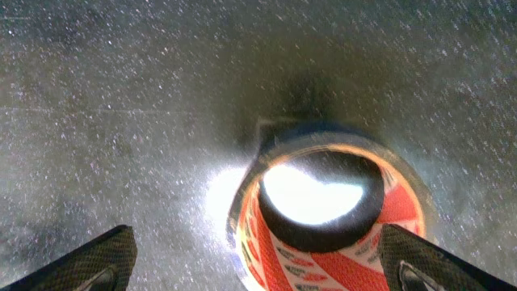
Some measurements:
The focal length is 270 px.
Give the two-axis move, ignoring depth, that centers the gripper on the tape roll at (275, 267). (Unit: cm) right by 1.0 cm, down by 5.5 cm
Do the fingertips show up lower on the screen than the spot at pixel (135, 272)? no
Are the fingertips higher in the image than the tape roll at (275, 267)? yes
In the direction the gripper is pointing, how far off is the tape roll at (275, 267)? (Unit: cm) approximately 2.6 cm
